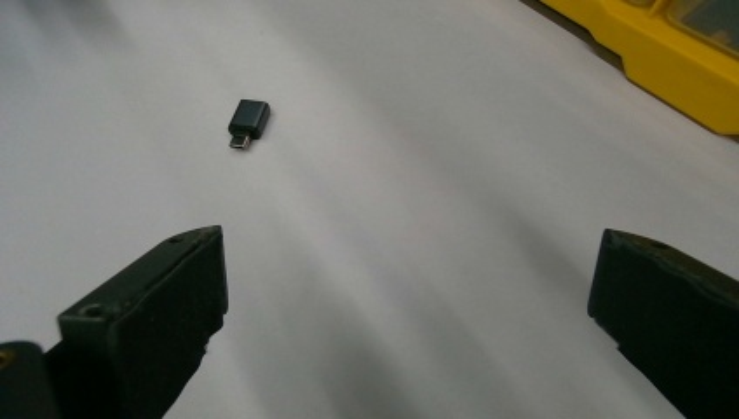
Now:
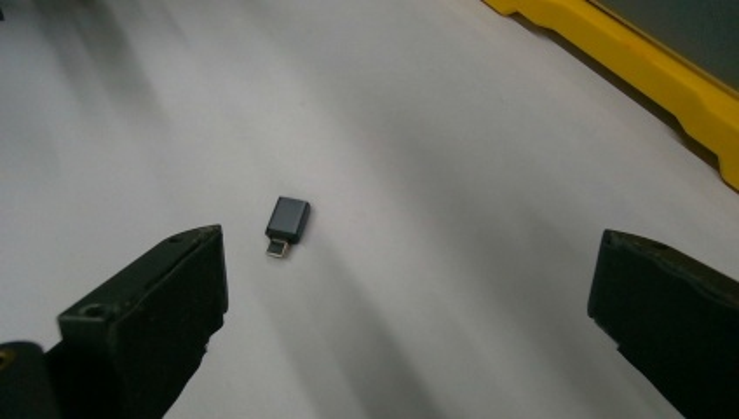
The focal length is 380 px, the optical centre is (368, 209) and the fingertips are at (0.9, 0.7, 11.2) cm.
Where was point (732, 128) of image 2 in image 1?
[628, 26]
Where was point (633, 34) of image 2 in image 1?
out of view
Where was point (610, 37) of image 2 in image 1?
out of view
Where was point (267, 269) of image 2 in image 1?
[230, 161]
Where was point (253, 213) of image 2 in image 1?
[217, 117]
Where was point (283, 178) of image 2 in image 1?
[245, 87]
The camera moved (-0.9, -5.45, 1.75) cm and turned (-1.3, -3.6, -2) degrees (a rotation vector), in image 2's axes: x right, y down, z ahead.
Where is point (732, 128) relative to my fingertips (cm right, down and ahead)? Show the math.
In image 1: (628, 26)
Lens distortion: small
With the camera's turn undone = (628, 26) rotated by (1.3, 3.6, 2) degrees = (675, 16)
Parallax in y = 16 - 128 = -112 px
Pixels from centre = 16 - 209 = -193 px
Depth = (focal length × move down - pixels from centre × move ahead) / parallax = (380 × (-5.45) - (-193) × 1.75) / (-112) = (-2071 - (-337.75)) / (-112) = -1733.25 / (-112) = 15.5 cm
Right of the camera ≈ 15.0 cm
Down from the camera ≈ -3.3 cm
Offset = (right, down, depth) - fingertips = (15.0, -3.3, 15.5) - (0.9, 0.7, 11.2) = (14.1, -4.0, 4.3) cm
Between the fingers? no
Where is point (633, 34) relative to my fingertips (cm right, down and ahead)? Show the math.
In image 1: out of view, so can't triangulate
Depth by eye ≈ 17.9 cm
Right of the camera = (x - centre x) × depth / focal length = (633 - 368) × 17.9 / 380 = 12.5 cm
Down from the camera = (y - centre y) × depth / focal length = (34 - 209) × 17.9 / 380 = -8.2 cm
Offset = (right, down, depth) - fingertips = (12.5, -8.2, 17.9) - (0.9, 0.7, 11.2) = (11.6, -8.9, 6.7) cm
Between the fingers? no
